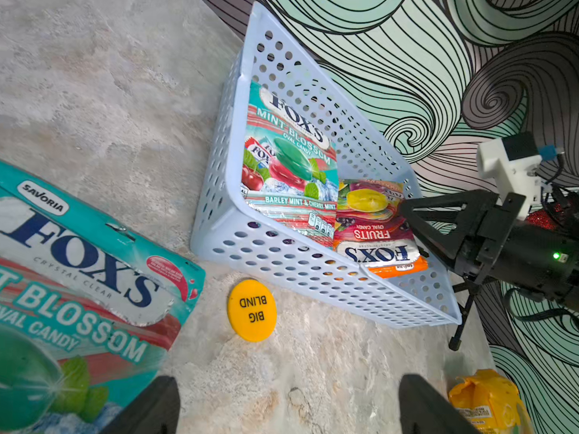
What distance lies between the basket seen at [241, 239] and the tips of the gripper?
A. 21.2 cm B. 10.8 cm C. 2.8 cm D. 5.5 cm

B. 10.8 cm

